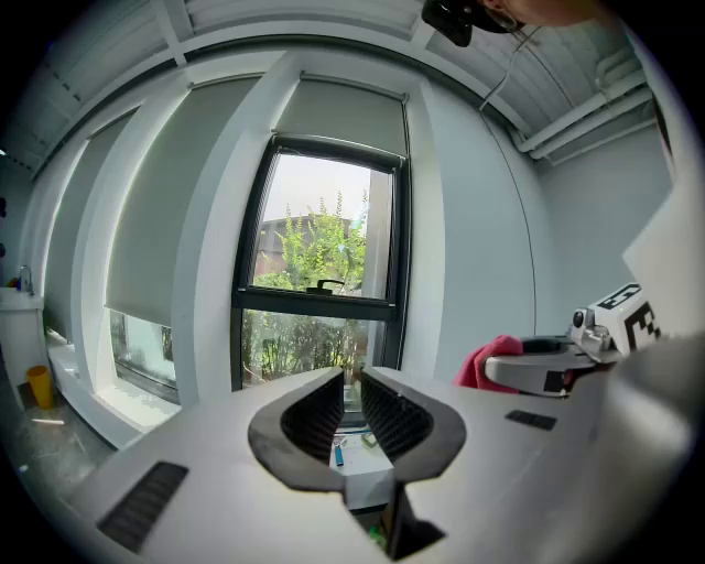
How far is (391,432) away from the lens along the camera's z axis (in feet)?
0.233

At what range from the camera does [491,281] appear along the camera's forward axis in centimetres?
53.3

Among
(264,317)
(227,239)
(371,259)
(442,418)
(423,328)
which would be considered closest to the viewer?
(442,418)

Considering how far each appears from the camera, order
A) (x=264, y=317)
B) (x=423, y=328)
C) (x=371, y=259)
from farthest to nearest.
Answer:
1. (x=371, y=259)
2. (x=264, y=317)
3. (x=423, y=328)

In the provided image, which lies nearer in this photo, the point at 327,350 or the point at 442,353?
the point at 442,353

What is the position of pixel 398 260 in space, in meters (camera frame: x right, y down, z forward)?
(0.228, -0.119, 0.777)

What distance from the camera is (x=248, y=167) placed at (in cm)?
53.0

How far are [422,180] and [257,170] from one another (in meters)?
0.779

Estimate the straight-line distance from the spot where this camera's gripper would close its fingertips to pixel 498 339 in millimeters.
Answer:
137

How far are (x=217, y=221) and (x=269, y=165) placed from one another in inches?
17.52

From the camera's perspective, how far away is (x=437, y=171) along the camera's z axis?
22.18 inches

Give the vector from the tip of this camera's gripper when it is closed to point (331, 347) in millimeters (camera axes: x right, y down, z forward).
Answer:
(-109, 265, 707)

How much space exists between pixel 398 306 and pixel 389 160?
31.09 inches

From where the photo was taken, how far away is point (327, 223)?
835mm

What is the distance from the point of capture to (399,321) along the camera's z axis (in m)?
0.748

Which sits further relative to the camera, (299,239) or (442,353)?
(299,239)

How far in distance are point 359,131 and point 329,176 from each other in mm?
303

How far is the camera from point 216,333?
47.6 cm

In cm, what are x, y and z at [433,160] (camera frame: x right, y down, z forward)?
(36.5, -55.3, 58.8)

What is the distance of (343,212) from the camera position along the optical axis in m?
0.856

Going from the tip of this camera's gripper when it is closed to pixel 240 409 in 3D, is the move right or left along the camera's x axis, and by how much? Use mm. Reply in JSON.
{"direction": "left", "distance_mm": 52}

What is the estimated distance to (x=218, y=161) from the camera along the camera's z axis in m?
0.371

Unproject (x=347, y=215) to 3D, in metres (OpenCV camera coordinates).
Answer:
(-0.017, -0.380, 0.862)

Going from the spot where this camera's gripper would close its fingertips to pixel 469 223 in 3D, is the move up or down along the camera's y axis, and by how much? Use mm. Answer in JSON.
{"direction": "up", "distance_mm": 295}

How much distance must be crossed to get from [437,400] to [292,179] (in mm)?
1021

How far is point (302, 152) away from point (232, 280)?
2.358 ft

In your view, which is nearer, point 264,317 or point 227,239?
point 227,239
